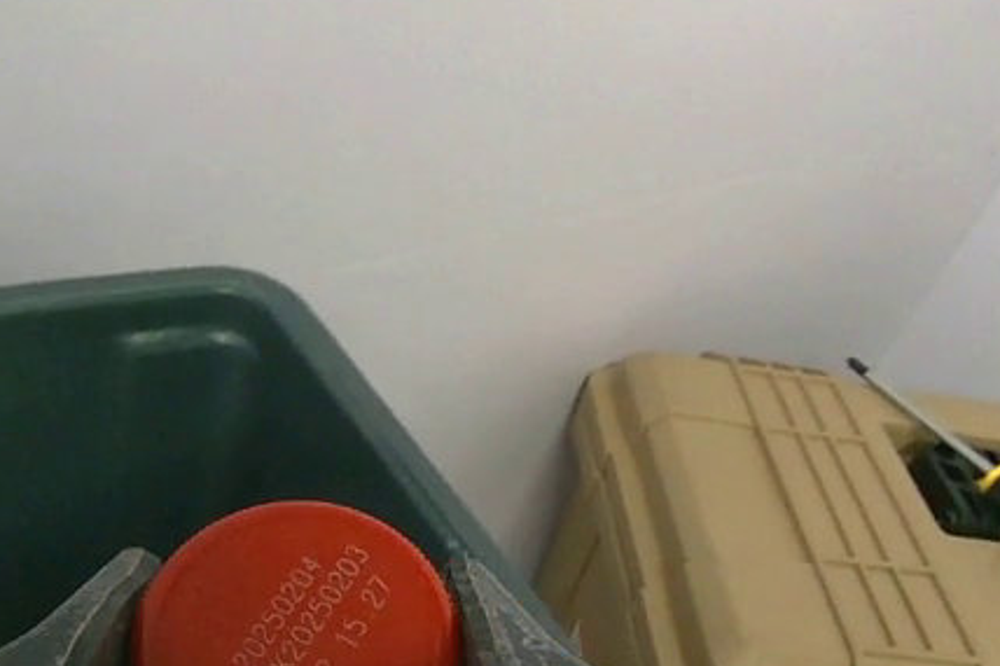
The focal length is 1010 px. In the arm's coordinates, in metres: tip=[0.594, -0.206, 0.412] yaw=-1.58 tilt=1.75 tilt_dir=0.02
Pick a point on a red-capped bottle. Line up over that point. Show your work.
Red-capped bottle: pixel (295, 627)
Where the gripper would land: below the image
Offset right in the image ≈ -0.004 m
Offset up in the image ≈ -0.029 m, ignoring height (the point only appears above the landing spot because of the viewpoint)
Image right, in the arm's axes = (cos(yaw), sin(yaw)) = (cos(-1.58), sin(-1.58)) = (-0.009, -1.000)
Image up, in the arm's axes = (-sin(yaw), cos(yaw)) = (1.000, -0.009)
Move = offset right × image right + offset up × image up = -0.004 × (-0.009, -1.000) + (-0.029) × (1.000, -0.009) = (-0.029, 0.004) m
New position = tip + move = (0.594, -0.206) + (-0.029, 0.004) = (0.565, -0.202) m
Distance to move = √((-0.029)² + 0.004²) = 0.029 m
Lined up before the move (within 0.02 m)? 0.029 ≥ 0.02, so no
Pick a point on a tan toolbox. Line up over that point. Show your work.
Tan toolbox: pixel (860, 643)
Where the gripper would land: below the image
Offset right in the image ≈ 0.237 m
Offset up in the image ≈ 0.153 m
Image right, in the arm's axes = (cos(yaw), sin(yaw)) = (cos(-1.58), sin(-1.58)) = (-0.009, -1.000)
Image up, in the arm's axes = (-sin(yaw), cos(yaw)) = (1.000, -0.009)
Move = offset right × image right + offset up × image up = 0.237 × (-0.009, -1.000) + 0.153 × (1.000, -0.009) = (0.151, -0.238) m
New position = tip + move = (0.594, -0.206) + (0.151, -0.238) = (0.745, -0.444) m
Distance to move = √(0.151² + (-0.238)²) = 0.282 m
Lined up before the move (within 0.02 m)? 0.282 ≥ 0.02, so no
